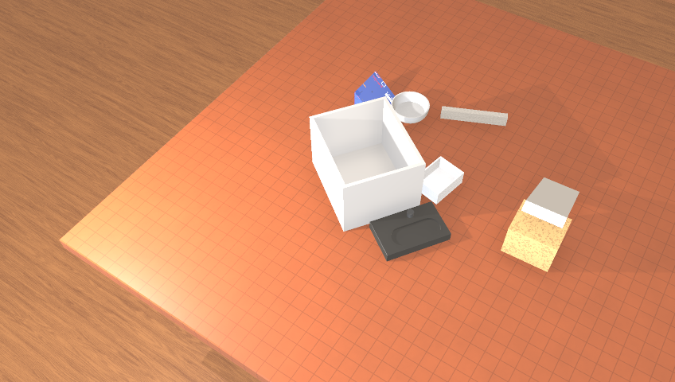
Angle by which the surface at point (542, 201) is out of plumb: 56 deg
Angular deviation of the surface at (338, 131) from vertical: 0 deg
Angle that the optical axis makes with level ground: 52 deg
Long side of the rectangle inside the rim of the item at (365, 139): 16cm
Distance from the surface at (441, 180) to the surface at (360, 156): 16cm
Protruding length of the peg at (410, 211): 1cm
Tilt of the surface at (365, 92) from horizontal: 41 deg
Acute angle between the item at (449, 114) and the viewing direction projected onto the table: 79 deg
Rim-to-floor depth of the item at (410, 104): 2cm
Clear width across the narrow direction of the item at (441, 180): 5cm
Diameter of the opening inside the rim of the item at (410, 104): 7cm
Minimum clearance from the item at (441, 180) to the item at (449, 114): 13cm
